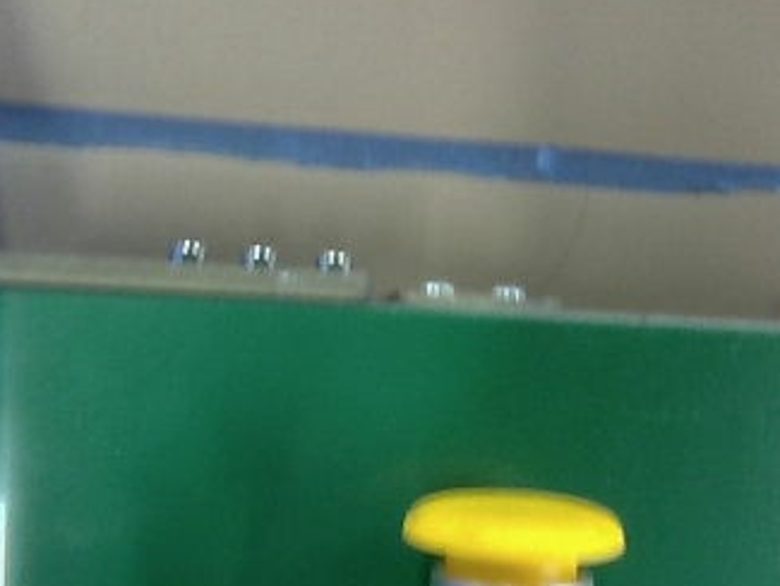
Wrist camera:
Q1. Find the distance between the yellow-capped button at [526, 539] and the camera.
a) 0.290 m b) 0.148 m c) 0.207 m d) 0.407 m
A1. c) 0.207 m

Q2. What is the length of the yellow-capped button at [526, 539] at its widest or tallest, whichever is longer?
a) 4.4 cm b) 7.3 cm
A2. a) 4.4 cm

